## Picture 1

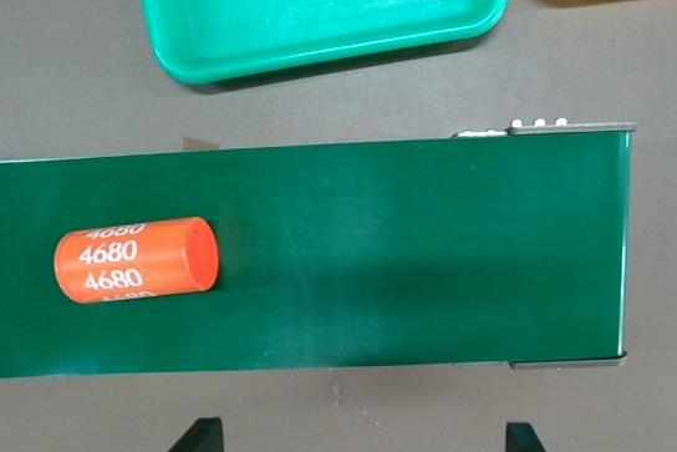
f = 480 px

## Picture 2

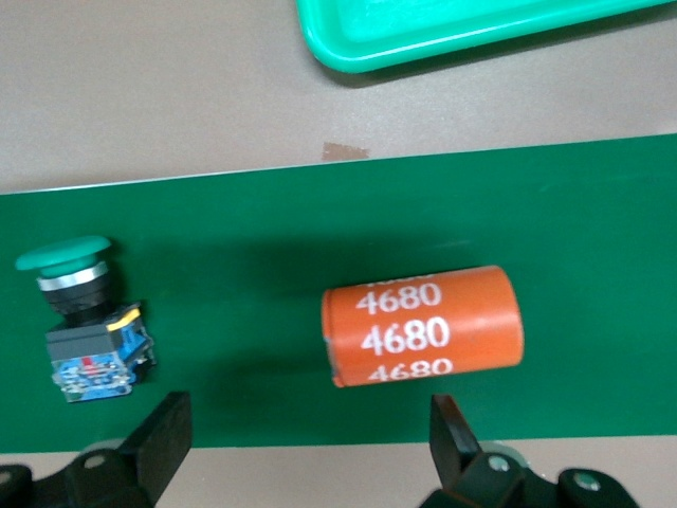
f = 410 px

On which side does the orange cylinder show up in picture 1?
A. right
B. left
B.
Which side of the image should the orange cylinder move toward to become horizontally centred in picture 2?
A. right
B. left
B.
